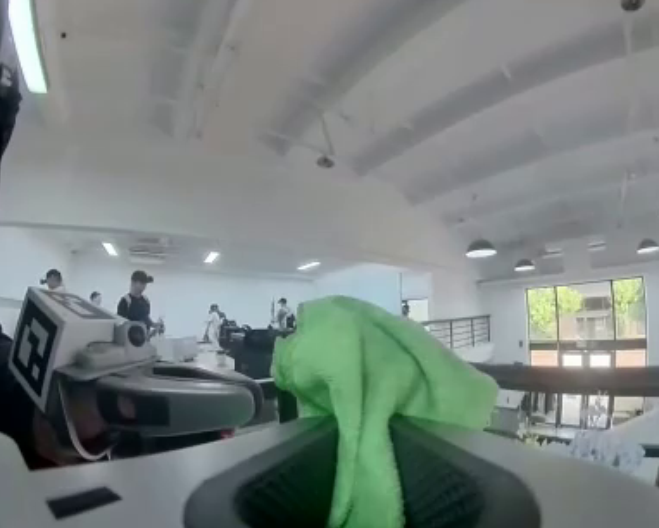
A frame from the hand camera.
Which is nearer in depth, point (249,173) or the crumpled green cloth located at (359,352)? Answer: the crumpled green cloth located at (359,352)
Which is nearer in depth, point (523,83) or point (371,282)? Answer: point (523,83)
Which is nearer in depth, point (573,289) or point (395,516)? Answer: point (395,516)
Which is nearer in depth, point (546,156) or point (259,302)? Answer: point (546,156)
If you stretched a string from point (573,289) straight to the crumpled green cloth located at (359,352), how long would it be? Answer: 6.49 m
